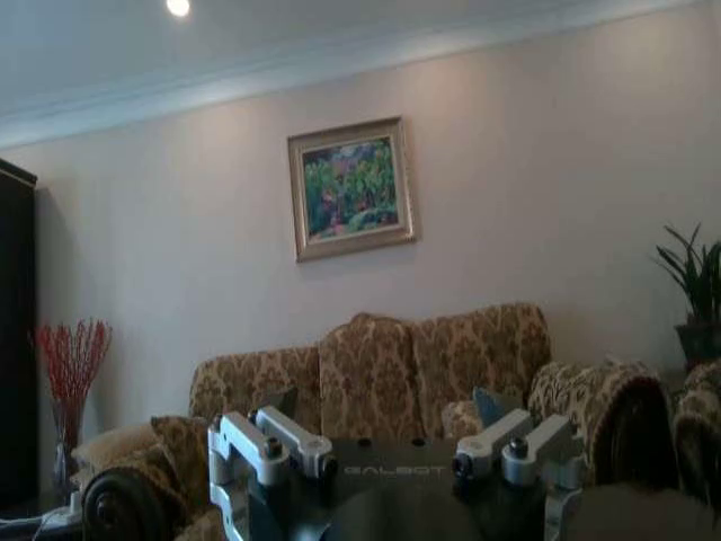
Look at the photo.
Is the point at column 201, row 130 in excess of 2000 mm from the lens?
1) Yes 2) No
1
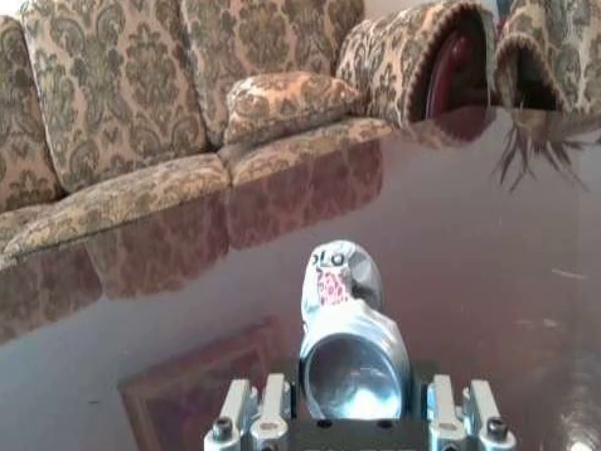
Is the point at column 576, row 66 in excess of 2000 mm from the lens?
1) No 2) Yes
1
